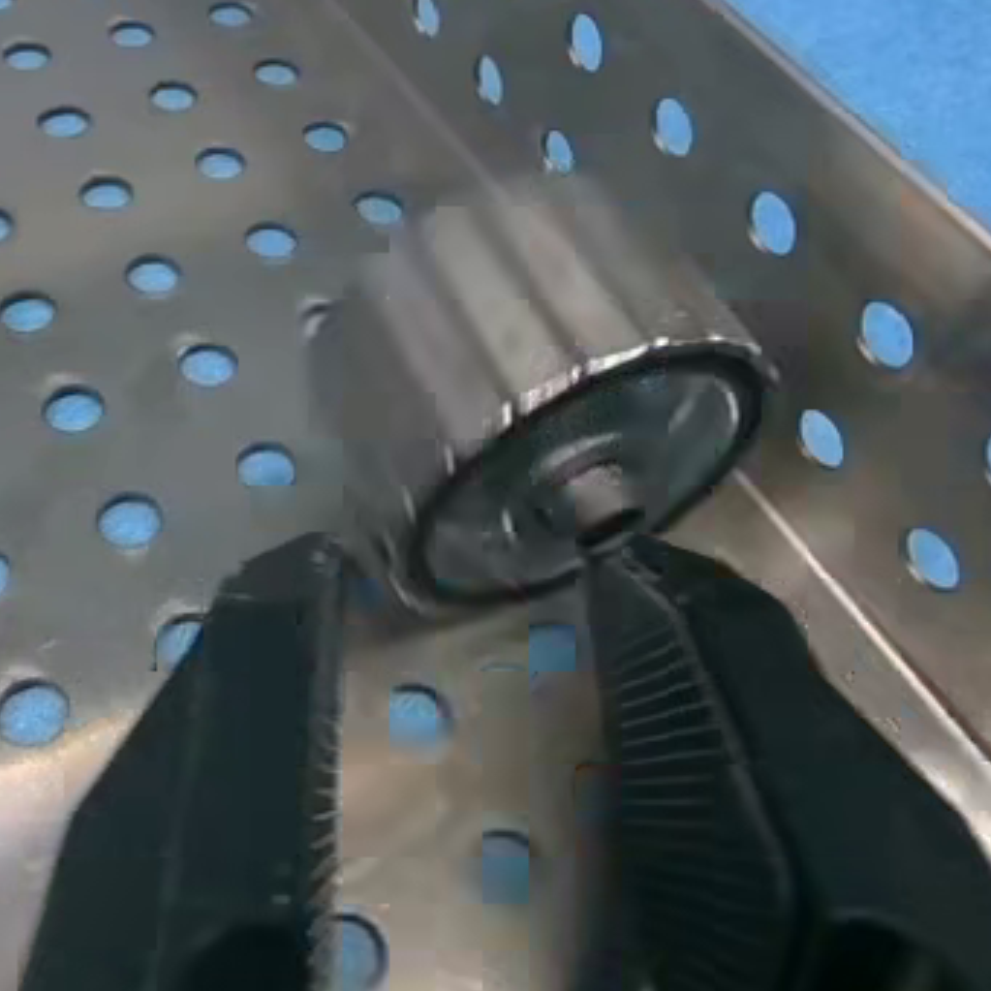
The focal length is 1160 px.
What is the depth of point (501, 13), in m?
0.137
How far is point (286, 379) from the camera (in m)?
0.129
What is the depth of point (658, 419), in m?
0.094
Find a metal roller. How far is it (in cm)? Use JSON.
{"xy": [533, 382], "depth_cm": 8.7}
